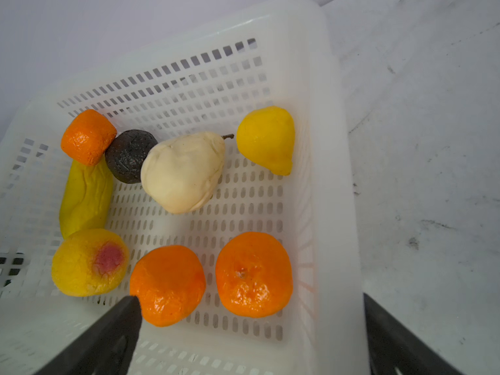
Robot gripper question: is the white perforated basket at (255, 60) more than 0.094 metres from the fingertips in a straight line?
Answer: yep
The spot occupied by the orange ball at (253, 268) is where the white perforated basket at (255, 60) needs to end up; what move in the camera's left/right, up/down and forward/back directions gets it there? (in metres) Roughly is fine.
Answer: left by 0.00 metres, down by 0.15 metres and back by 0.04 metres
